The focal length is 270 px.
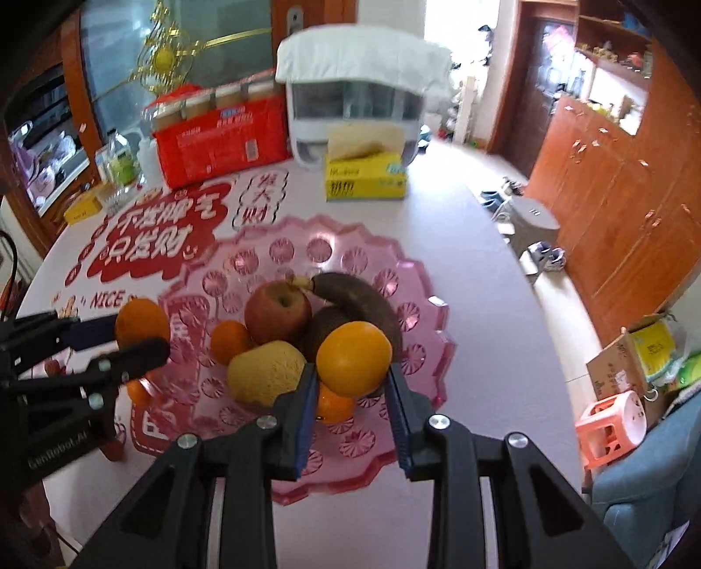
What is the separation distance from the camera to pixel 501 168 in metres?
2.183

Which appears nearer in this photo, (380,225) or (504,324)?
(504,324)

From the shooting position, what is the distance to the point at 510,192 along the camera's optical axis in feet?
5.933

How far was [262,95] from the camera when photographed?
1.290ft

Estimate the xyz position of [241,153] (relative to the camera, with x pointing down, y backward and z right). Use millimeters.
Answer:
(-309, -463, -229)

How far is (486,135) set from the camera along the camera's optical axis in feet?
7.751

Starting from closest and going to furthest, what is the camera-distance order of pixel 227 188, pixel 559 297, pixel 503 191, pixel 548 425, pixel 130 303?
pixel 130 303, pixel 548 425, pixel 227 188, pixel 559 297, pixel 503 191

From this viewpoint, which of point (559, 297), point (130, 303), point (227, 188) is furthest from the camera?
point (559, 297)

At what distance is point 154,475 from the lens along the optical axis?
0.046m

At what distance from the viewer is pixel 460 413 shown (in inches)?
9.20

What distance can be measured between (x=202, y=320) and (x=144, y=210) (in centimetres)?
42.1

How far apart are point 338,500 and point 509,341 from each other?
255 mm

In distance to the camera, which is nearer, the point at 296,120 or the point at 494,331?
the point at 494,331

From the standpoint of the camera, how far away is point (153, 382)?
0.568 feet

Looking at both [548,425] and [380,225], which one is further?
[380,225]

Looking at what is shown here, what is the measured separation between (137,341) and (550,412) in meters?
0.383

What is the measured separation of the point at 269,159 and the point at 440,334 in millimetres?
505

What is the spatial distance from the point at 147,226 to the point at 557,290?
1.850m

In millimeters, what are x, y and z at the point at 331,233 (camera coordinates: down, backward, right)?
(-75, -287, -22)

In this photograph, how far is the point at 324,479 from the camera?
14.6cm

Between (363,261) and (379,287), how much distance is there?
34 mm

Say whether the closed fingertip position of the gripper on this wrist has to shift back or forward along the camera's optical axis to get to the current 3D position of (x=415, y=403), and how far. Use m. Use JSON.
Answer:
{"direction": "back", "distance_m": 0.039}

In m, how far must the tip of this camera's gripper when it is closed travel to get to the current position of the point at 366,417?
0.093

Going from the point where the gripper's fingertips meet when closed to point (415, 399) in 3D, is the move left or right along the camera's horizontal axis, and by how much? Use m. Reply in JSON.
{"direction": "right", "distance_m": 0.023}

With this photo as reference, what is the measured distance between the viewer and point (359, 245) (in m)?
0.282

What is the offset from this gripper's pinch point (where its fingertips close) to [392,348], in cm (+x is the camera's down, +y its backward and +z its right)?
(0.1, -8.4, 3.2)

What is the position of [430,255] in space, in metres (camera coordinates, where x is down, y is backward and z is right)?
(-0.064, -0.357, 0.110)
